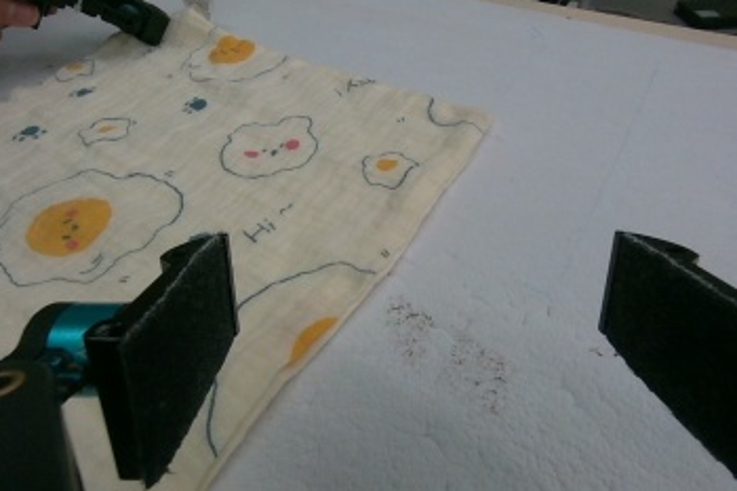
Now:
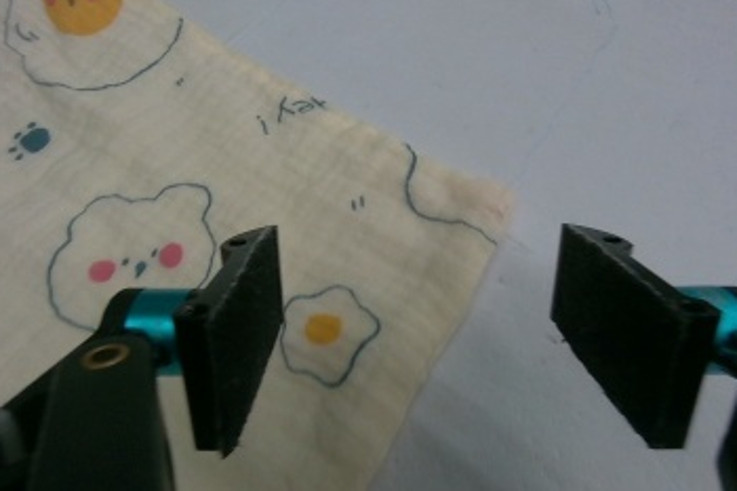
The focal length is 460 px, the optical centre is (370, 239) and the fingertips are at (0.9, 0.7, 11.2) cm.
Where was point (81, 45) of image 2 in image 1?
[226, 67]
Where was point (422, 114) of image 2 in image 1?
[434, 82]
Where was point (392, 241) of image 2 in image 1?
[423, 133]
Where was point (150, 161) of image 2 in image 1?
[272, 107]
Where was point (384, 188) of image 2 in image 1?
[415, 113]
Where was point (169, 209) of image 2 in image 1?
[287, 127]
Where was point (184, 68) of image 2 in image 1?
[288, 71]
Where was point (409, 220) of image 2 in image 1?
[432, 125]
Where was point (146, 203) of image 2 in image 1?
[272, 126]
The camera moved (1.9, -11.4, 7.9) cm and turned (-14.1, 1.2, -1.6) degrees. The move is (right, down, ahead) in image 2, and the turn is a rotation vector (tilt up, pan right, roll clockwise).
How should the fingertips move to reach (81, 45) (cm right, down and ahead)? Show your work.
In image 1: (226, 67)
Lens distortion: small
With the camera's turn undone = (226, 67) rotated by (14.1, -1.2, 1.6) degrees = (202, -85)
Shift in y = -85 - 45 = -130 px
Pixels from centre = -85 - 239 = -324 px
Depth = (focal length * move down - pixels from centre * move ahead) / shift = (460 * (-11.4) - (-324) * 7.9) / (-130) = (-5244 - (-2559.6)) / (-130) = -2684.4 / (-130) = 20.6 cm
Right of the camera ≈ -13.1 cm
Down from the camera ≈ -8.8 cm
Offset = (right, down, depth) - fingertips = (-13.1, -8.8, 20.6) - (0.9, 0.7, 11.2) = (-14.0, -9.5, 9.4) cm
If I closed now, would that point be between the fingertips? no
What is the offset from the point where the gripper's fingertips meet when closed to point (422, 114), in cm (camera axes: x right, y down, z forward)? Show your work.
In image 1: (434, 82)
Lens distortion: small
With the camera's turn undone = (434, 82) rotated by (14.1, -1.2, 1.6) degrees = (438, -56)
Shift in y = -56 - 114 = -170 px
Pixels from centre = -56 - 239 = -295 px
Depth = (focal length * move down - pixels from centre * move ahead) / shift = (460 * (-11.4) - (-295) * 7.9) / (-170) = (-5244 - (-2330.5)) / (-170) = -2913.5 / (-170) = 17.1 cm
Right of the camera = (x - centre x) * depth / focal length = (422 - 370) * 17.1 / 460 = 1.9 cm
Down from the camera = (y - centre y) * depth / focal length = (114 - 239) * 17.1 / 460 = -4.6 cm
Offset = (right, down, depth) - fingertips = (1.9, -4.6, 17.1) - (0.9, 0.7, 11.2) = (1.0, -5.3, 5.9) cm
If I closed now, would that point be between the fingertips? no
